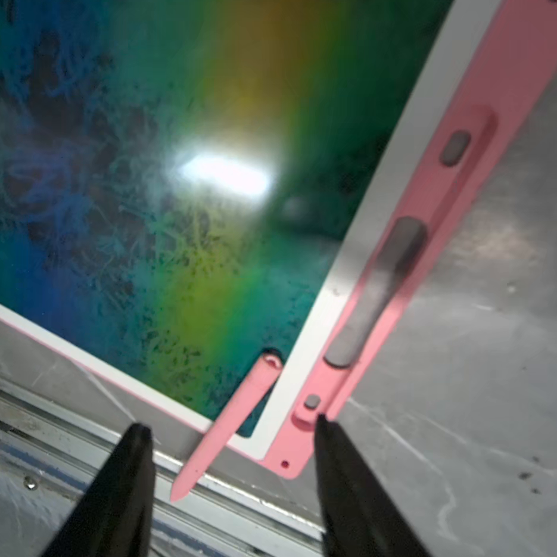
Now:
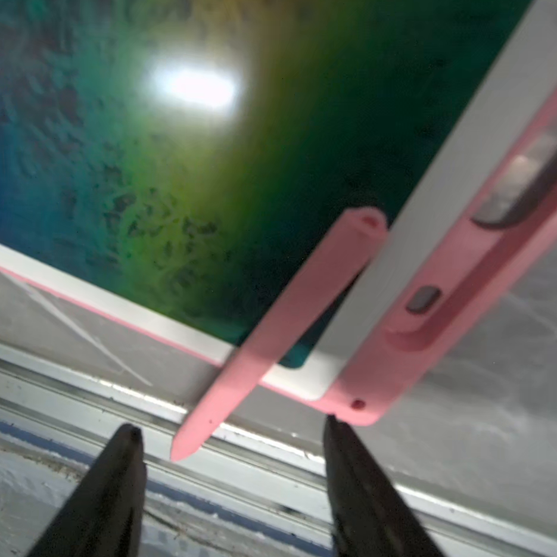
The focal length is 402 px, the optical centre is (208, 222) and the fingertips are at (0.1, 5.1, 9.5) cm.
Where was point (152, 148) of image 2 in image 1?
[169, 312]
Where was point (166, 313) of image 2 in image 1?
[172, 397]
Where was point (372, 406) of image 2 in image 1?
[293, 466]
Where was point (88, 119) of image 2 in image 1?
[137, 295]
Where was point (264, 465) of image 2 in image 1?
[235, 509]
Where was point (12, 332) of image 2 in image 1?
[70, 399]
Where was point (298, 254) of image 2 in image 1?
[242, 372]
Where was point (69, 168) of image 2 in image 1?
[124, 315]
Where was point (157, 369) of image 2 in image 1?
[164, 433]
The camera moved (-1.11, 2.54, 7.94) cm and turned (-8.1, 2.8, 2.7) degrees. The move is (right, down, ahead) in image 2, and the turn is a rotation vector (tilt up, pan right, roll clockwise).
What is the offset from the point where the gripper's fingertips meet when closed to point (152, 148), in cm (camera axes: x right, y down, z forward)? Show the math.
In image 1: (169, 312)
Lens distortion: small, but non-square pixels can throw off triangulation
Depth by eye ≈ 8.0 cm
Right of the camera = (x − centre x) × depth / focal length = (152 − 208) × 8.0 / 402 = -1.1 cm
Down from the camera = (y − centre y) × depth / focal length = (148 − 222) × 8.0 / 402 = -1.5 cm
From the fingertips = (right, down, depth) − fingertips = (-1.1, -1.5, 8.0) − (0.1, 5.1, 9.5) = (-1.2, -6.6, -1.5) cm
Is that point where the fingertips would close? no
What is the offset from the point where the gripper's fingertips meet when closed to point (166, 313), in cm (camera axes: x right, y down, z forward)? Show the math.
In image 1: (172, 397)
Lens distortion: small, but non-square pixels can throw off triangulation
Depth by eye ≈ 10.7 cm
Right of the camera = (x − centre x) × depth / focal length = (166 − 208) × 10.7 / 402 = -1.1 cm
Down from the camera = (y − centre y) × depth / focal length = (313 − 222) × 10.7 / 402 = 2.4 cm
From the fingertips = (right, down, depth) − fingertips = (-1.1, 2.4, 10.7) − (0.1, 5.1, 9.5) = (-1.2, -2.7, 1.2) cm
Is that point where the fingertips would close? no
